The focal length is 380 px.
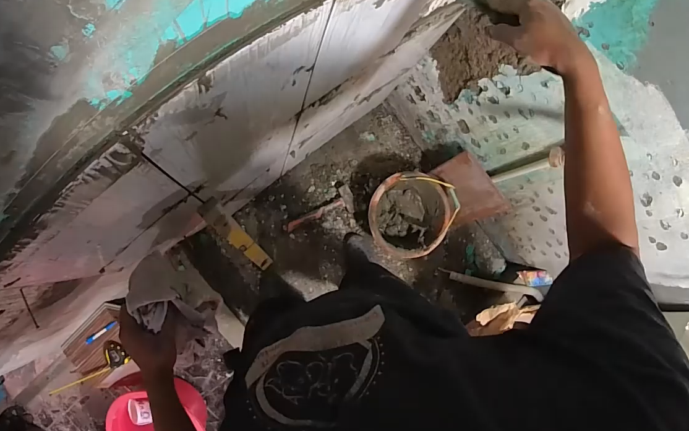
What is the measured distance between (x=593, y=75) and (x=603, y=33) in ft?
1.370

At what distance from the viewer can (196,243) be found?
125.0 centimetres

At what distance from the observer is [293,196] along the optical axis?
1.393 m

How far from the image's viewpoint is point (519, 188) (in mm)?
1154

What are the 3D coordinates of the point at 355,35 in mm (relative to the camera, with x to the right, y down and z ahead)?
(13, -255, 500)

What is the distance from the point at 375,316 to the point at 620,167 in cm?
29.2

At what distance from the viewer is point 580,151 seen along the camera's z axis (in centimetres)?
33.2

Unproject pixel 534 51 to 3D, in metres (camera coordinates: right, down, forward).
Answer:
(0.189, -0.161, 0.320)

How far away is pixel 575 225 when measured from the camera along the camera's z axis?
0.363 meters

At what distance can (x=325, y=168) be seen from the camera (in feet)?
4.685

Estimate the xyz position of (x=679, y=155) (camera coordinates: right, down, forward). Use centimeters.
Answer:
(70.7, -10.3, 56.9)

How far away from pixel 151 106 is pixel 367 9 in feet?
0.979

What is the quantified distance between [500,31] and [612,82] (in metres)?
0.459

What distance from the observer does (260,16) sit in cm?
31.3

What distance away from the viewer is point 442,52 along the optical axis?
1008 mm

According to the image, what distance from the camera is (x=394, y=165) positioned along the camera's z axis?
1481mm
